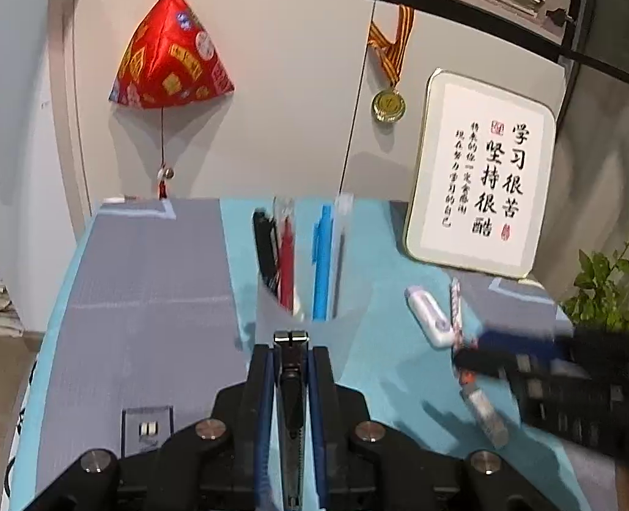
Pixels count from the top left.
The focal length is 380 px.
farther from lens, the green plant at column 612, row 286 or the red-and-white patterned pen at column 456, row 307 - the green plant
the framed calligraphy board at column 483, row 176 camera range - 430 mm
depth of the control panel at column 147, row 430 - 228 mm
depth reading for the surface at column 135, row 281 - 346 mm
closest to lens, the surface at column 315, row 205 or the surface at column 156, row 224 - the surface at column 156, row 224
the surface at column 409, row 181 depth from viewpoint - 792 mm
